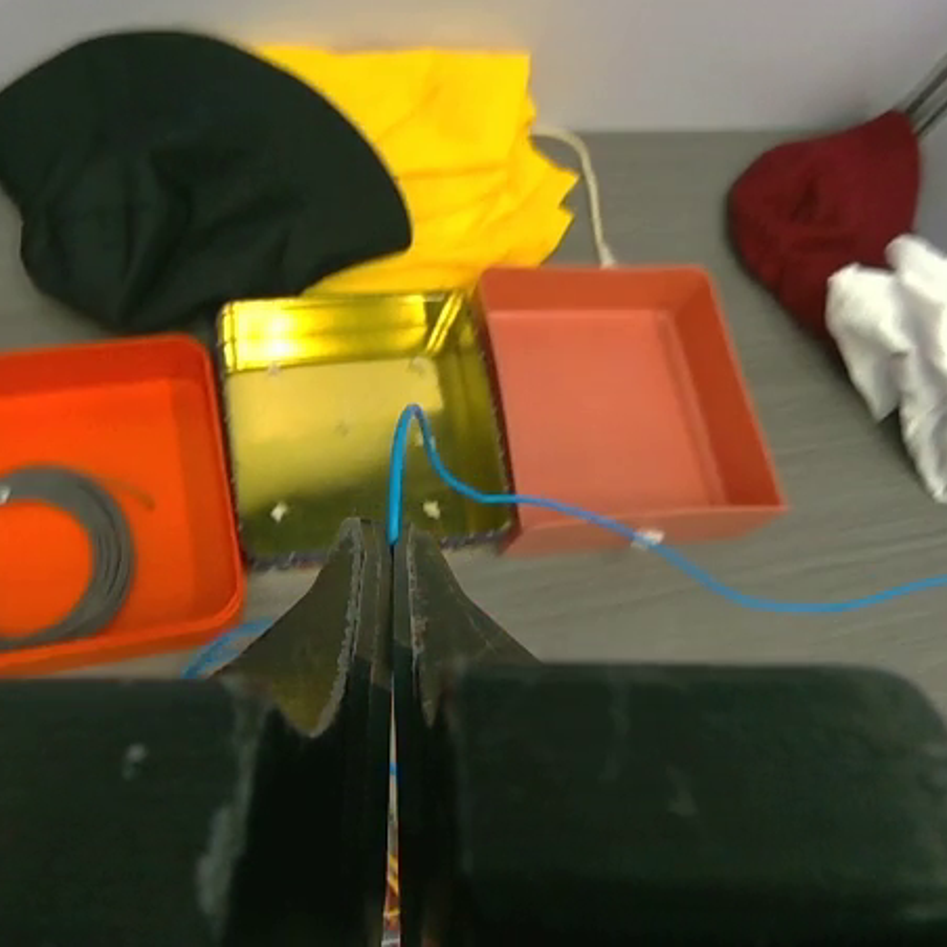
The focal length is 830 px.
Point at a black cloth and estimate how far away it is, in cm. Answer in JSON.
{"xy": [181, 177], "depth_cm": 54.4}
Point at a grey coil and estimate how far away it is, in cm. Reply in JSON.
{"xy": [59, 487], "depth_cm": 51.2}
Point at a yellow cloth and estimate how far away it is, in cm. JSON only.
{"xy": [445, 118], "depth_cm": 59.9}
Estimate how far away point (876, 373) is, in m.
0.639
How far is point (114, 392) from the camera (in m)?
0.549
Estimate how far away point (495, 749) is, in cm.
3.3
